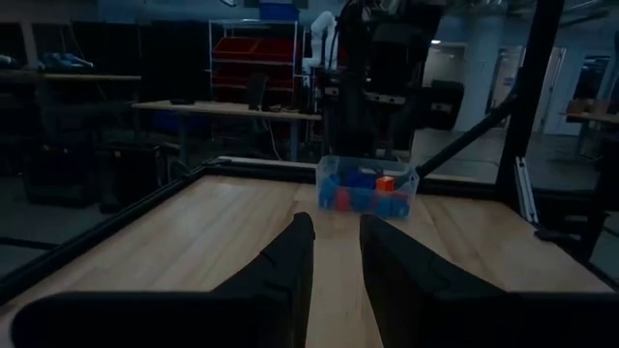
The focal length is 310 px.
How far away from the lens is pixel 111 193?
7.700 feet

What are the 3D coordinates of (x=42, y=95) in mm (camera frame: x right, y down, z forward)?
(-2365, -717, 2714)

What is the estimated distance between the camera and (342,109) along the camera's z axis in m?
0.435

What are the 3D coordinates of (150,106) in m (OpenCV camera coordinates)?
(-1.512, -0.657, 2.914)

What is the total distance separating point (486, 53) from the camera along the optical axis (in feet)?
14.318

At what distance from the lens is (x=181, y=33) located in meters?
3.750

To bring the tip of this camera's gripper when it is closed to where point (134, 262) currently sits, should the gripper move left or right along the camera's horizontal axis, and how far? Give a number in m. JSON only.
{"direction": "left", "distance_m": 0.250}

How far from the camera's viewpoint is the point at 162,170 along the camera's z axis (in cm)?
236.6

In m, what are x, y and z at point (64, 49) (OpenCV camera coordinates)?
(-3.059, -1.572, 3.825)

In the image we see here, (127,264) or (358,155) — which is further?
(358,155)

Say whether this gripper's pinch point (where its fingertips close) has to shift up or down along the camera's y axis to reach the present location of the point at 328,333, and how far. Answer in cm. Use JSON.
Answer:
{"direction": "down", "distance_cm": 14.2}

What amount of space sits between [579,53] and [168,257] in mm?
6009

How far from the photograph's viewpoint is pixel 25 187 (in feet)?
8.002

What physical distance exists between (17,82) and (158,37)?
151.5 cm

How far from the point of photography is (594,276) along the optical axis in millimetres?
441

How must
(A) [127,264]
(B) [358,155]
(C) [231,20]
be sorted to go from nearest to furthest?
1. (A) [127,264]
2. (B) [358,155]
3. (C) [231,20]

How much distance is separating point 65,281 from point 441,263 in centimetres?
46.0

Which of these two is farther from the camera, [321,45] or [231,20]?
[231,20]

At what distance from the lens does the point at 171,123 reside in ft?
11.790

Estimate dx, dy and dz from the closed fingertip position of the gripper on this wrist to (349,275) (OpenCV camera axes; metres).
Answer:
(0.040, 0.112, 0.309)

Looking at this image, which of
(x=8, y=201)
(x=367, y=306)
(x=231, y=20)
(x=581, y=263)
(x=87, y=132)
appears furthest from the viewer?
(x=231, y=20)

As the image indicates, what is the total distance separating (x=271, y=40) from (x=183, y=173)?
3.402m

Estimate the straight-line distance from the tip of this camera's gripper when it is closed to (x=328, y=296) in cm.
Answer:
29.3

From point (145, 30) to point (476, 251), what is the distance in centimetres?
439.2

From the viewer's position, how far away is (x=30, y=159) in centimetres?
235.8

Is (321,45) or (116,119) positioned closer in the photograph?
(321,45)

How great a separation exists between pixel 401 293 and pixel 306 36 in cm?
412.9
